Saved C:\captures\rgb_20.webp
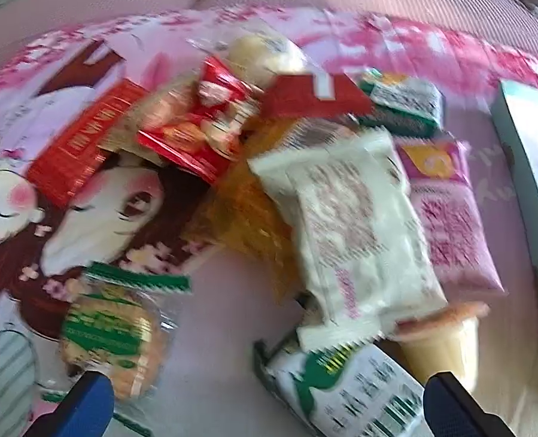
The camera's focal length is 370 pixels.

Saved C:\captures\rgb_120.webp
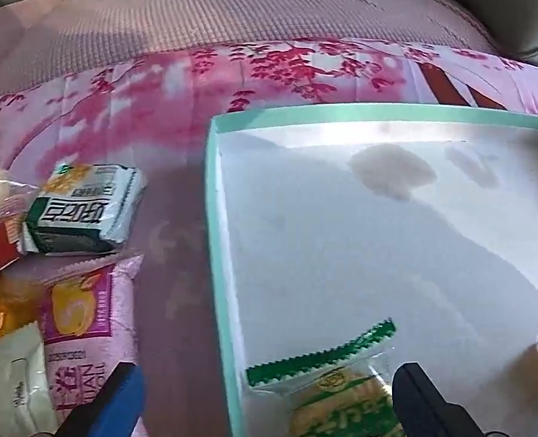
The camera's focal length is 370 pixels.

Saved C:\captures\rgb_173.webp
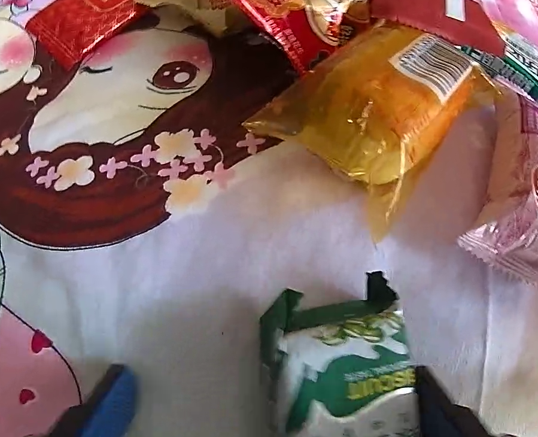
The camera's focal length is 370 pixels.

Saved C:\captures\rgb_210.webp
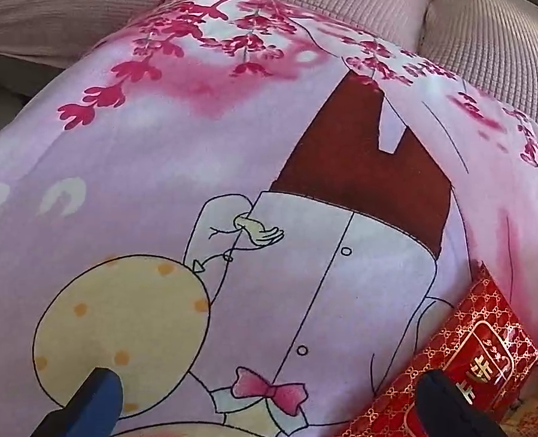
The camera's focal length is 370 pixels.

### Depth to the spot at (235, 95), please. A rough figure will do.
0.19 m or so.

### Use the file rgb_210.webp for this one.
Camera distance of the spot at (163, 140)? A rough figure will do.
That's 0.16 m.

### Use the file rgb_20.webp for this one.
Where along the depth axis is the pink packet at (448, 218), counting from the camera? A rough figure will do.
The depth is 0.16 m.

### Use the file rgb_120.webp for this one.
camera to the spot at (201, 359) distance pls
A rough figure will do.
Somewhere near 0.16 m.

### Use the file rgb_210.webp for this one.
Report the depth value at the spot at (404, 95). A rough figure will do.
The depth is 0.22 m.

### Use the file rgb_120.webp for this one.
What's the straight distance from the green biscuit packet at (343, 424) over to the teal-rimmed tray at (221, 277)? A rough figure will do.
Around 0.08 m.

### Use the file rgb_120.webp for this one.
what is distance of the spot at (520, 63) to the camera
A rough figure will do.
About 0.36 m from the camera.

